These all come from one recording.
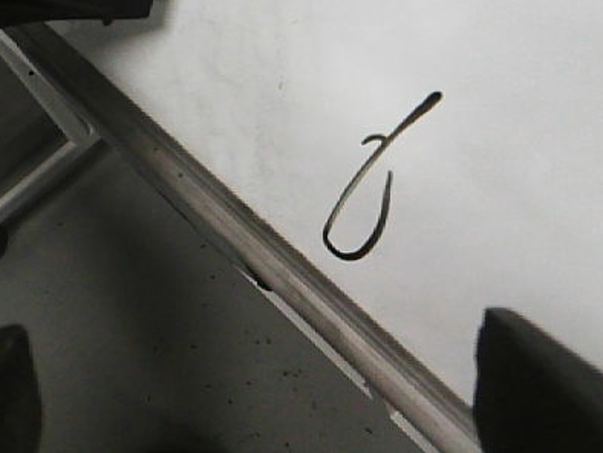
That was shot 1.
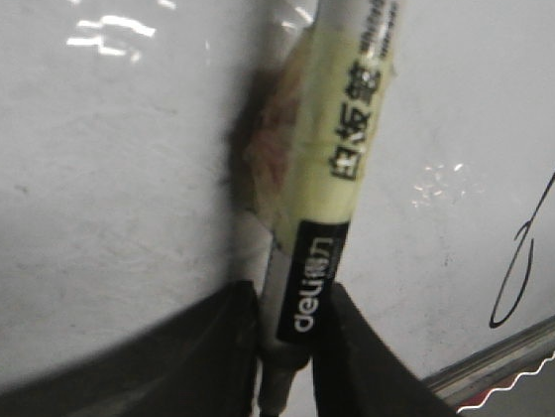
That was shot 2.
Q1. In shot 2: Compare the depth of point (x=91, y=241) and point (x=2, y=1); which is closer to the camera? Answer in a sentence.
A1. Between point (x=91, y=241) and point (x=2, y=1), the one that comes first in depth is point (x=2, y=1).

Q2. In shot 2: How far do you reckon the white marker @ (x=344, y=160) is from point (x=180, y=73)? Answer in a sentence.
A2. The actual distance between the white marker @ (x=344, y=160) and point (x=180, y=73) is close to 3.5 cm.

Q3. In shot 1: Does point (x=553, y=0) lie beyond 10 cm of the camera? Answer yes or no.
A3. Yes

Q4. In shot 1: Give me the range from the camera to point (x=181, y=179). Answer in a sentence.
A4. Point (x=181, y=179) appears at a camera distance of 31.5 cm.

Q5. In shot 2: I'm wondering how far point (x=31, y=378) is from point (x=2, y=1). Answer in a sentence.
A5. The estimated distance from point (x=31, y=378) to point (x=2, y=1) is 7.0 cm.

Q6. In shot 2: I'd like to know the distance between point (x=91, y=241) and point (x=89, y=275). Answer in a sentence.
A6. Measured point to point, point (x=91, y=241) and point (x=89, y=275) are 0.7 cm apart.

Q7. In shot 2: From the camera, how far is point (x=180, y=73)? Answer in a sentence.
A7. Point (x=180, y=73) is at a depth of 9.1 cm.

